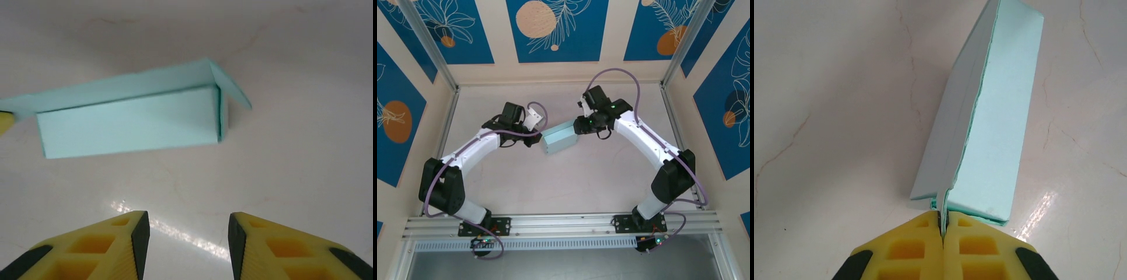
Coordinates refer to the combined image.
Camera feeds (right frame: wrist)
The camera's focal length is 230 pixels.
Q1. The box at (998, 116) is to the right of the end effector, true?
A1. Yes

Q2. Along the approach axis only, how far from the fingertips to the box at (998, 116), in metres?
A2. 0.052 m or so.

